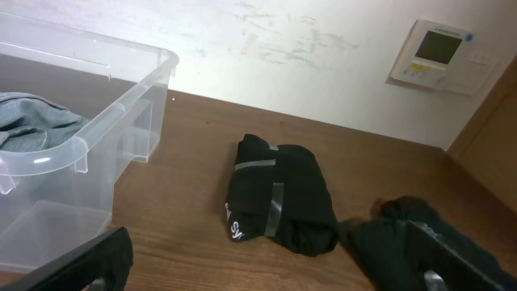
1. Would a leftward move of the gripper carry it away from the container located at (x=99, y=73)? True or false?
False.
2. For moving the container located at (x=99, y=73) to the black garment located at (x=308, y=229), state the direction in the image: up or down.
Down.
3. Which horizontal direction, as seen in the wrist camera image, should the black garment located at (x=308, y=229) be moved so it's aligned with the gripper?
Left.
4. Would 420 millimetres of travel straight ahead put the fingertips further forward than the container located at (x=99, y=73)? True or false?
True.
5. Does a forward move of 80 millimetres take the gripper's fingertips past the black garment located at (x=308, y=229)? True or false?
False.
